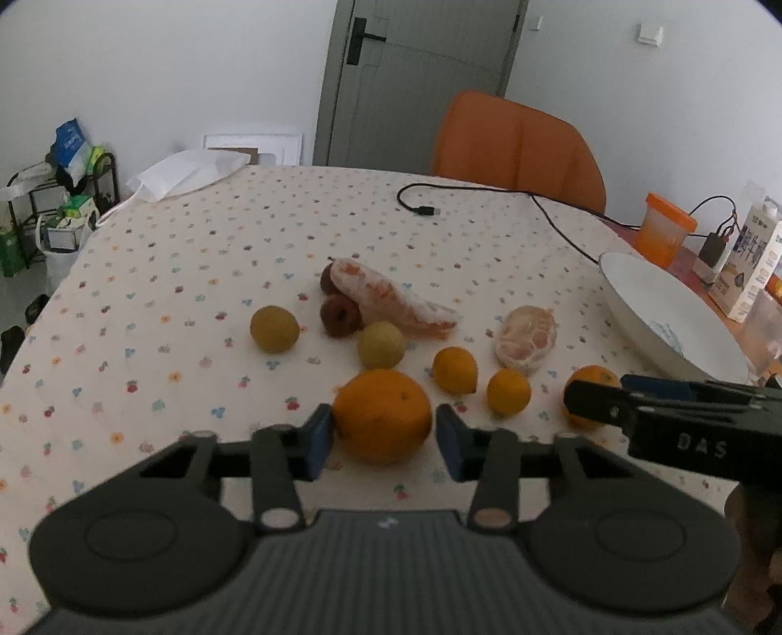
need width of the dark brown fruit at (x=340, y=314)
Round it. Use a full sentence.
The estimated width of the dark brown fruit at (x=340, y=314) is 2 cm.

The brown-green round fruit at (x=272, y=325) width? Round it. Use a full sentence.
The span of the brown-green round fruit at (x=272, y=325) from edge to edge is 3 cm.

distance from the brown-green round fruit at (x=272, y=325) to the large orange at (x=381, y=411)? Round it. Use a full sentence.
The direct distance between the brown-green round fruit at (x=272, y=325) and the large orange at (x=381, y=411) works out to 8 cm.

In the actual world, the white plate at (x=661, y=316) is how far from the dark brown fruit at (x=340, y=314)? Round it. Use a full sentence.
As the crow flies, the white plate at (x=661, y=316) to the dark brown fruit at (x=340, y=314) is 35 cm.

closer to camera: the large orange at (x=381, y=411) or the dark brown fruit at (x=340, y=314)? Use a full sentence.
Of the dark brown fruit at (x=340, y=314) and the large orange at (x=381, y=411), the one nearer the lens is the large orange.

